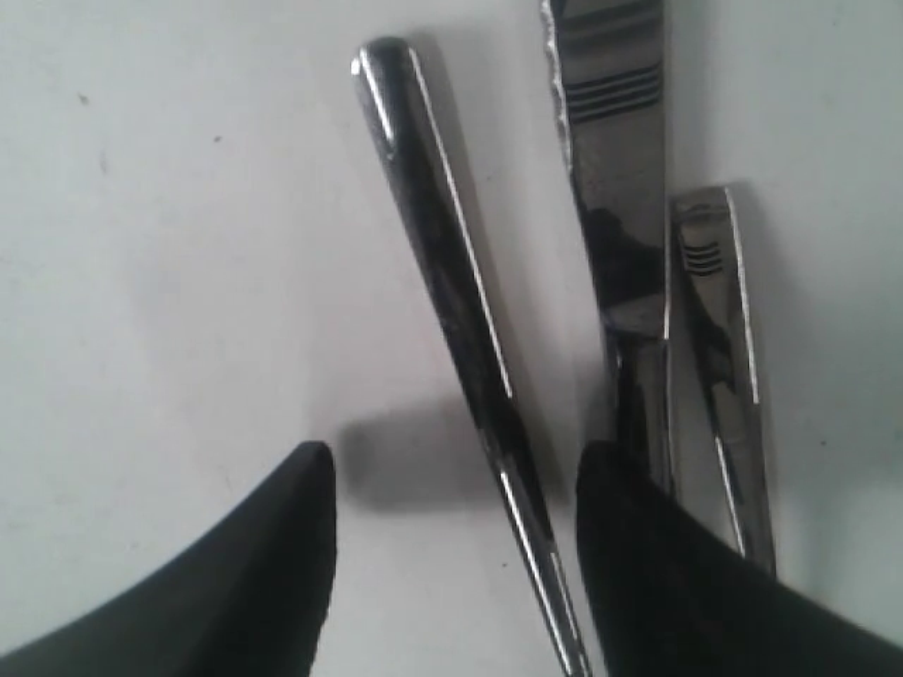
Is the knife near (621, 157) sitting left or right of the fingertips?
Confirmed: right.
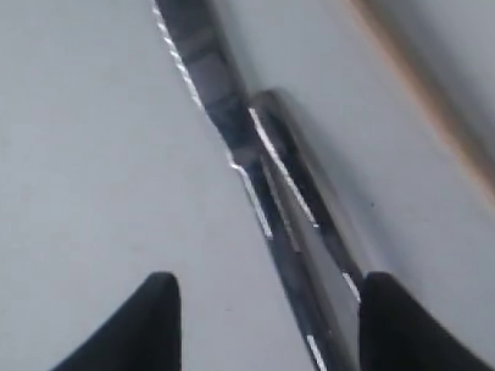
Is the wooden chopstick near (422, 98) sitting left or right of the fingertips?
Confirmed: right.
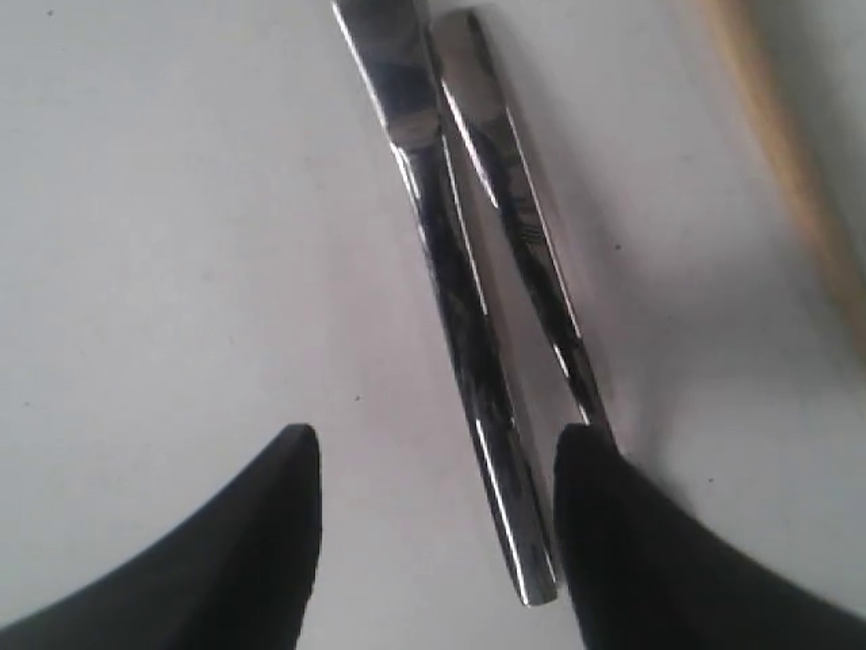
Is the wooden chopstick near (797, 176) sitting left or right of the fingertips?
Confirmed: right.
